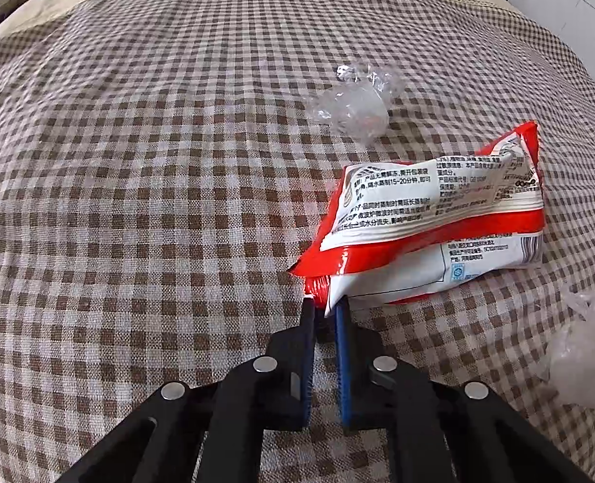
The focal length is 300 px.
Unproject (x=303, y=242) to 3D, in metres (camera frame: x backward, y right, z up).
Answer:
(-0.132, 0.003, -0.001)

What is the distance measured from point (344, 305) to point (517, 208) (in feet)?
0.302

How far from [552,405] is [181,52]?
349 mm

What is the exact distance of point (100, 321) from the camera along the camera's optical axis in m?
0.095

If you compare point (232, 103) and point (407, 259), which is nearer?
point (407, 259)

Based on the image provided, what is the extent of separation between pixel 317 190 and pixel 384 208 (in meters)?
0.051

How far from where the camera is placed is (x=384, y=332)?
0.386 ft

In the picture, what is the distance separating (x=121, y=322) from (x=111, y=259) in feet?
0.091

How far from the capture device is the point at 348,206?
0.112 m

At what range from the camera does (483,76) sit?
0.233m

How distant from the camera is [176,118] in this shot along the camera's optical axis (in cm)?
15.6

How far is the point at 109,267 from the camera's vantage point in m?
0.107

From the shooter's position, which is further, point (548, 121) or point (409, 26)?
point (409, 26)

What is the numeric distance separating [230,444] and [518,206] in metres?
0.142

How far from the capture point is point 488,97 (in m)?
0.220

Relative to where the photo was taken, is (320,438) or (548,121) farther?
(548,121)

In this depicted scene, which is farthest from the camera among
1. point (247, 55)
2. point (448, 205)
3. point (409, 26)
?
point (409, 26)

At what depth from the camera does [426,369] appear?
0.361 ft

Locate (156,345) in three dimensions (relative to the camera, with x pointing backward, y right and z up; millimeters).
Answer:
(-97, -53, -38)

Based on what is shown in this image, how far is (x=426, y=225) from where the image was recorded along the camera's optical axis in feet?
0.348

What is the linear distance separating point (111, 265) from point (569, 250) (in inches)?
10.78

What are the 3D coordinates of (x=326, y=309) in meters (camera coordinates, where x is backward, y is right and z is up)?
(-0.113, 0.011, -0.026)

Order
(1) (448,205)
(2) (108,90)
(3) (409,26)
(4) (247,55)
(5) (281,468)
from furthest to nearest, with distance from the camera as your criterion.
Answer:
(3) (409,26) > (4) (247,55) > (2) (108,90) > (1) (448,205) > (5) (281,468)
